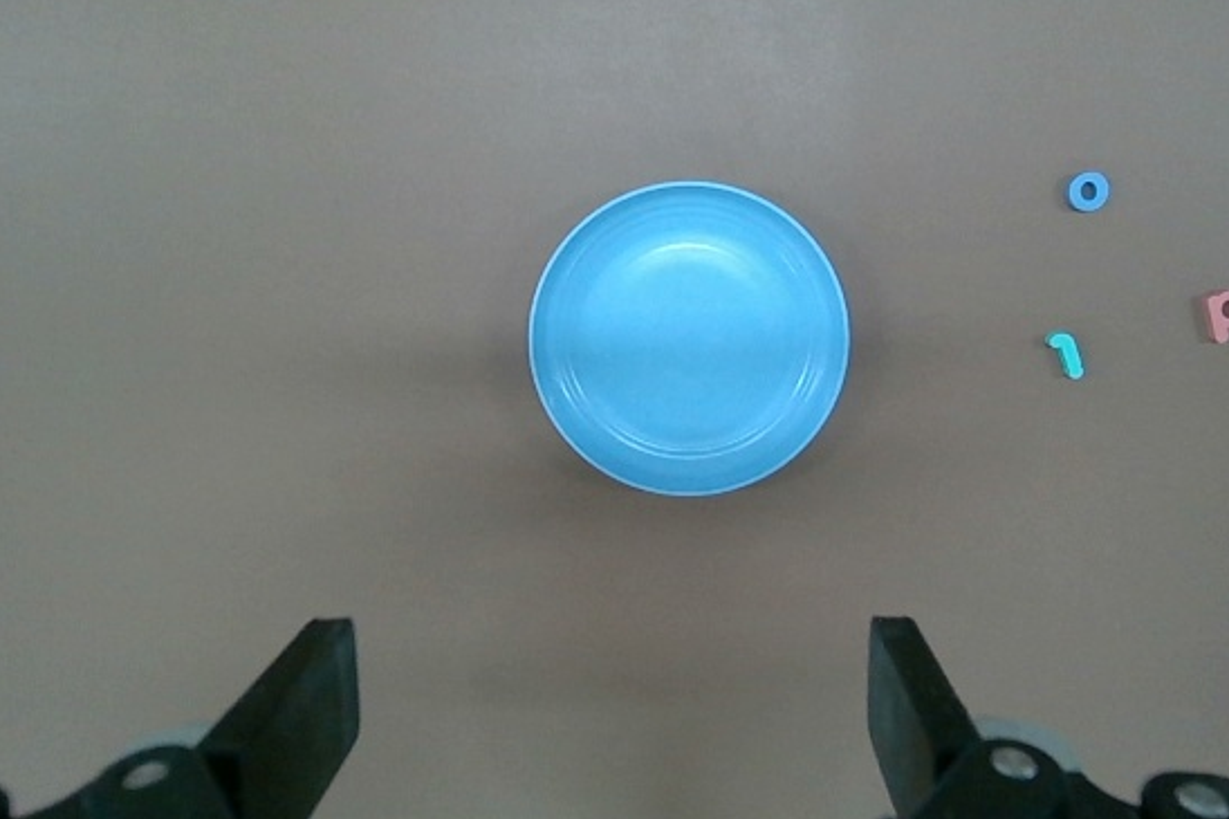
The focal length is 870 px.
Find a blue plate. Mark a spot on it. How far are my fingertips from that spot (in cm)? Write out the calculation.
Where the fingertips would meet: pixel (616, 637), depth ≈ 16.4 cm
Blue plate: pixel (691, 315), depth ≈ 55.3 cm
Ahead = object depth − fingertip depth = 55.3 − 16.4 = 38.9 cm
Right of the fingertips ≈ 2.4 cm
Down from the fingertips ≈ -5.8 cm
Distance = √(ahead² + right² + down²) = √(38.9² + 2.4² + (-5.8)²) = 39.4 cm
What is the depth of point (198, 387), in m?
0.566
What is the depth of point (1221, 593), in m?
0.587
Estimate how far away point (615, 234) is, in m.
0.539
